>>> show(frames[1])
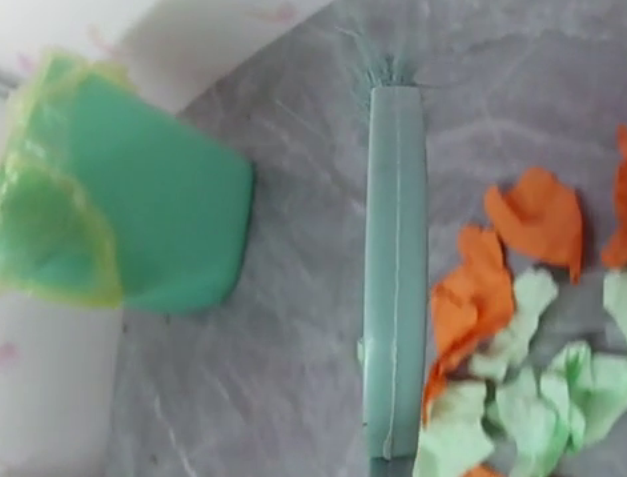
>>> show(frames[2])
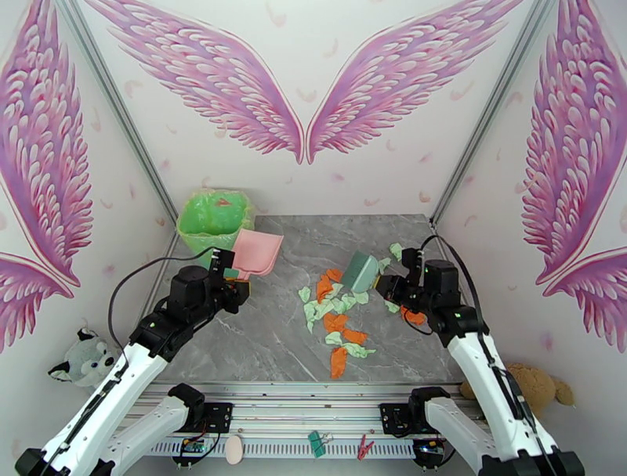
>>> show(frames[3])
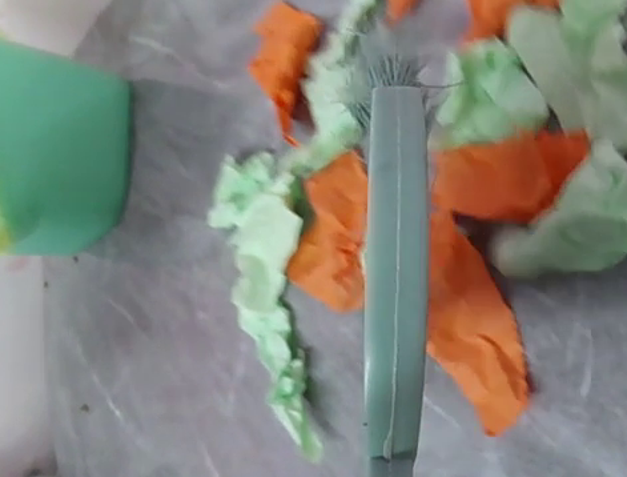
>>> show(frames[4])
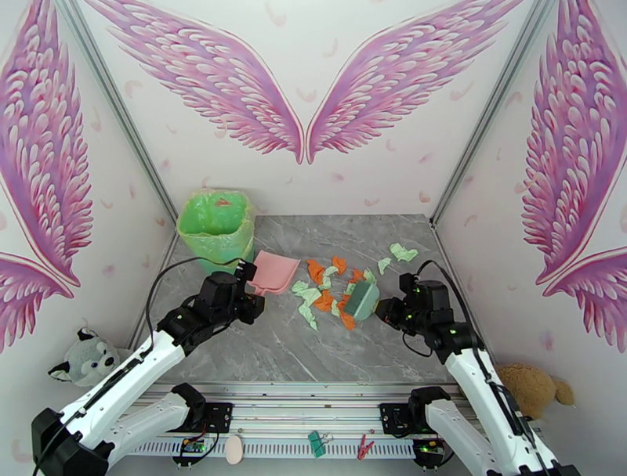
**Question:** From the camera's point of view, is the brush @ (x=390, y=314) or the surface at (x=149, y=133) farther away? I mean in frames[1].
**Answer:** the surface at (x=149, y=133)

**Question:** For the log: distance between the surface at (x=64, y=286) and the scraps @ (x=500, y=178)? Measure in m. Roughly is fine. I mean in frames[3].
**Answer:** 0.60 metres

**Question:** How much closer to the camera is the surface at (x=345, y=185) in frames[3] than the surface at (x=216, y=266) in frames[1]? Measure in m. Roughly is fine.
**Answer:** 0.25 metres

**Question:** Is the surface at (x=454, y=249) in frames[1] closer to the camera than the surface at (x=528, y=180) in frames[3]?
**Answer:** nope

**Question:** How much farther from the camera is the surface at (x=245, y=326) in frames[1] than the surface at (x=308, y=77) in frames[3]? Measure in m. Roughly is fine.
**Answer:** 0.20 metres

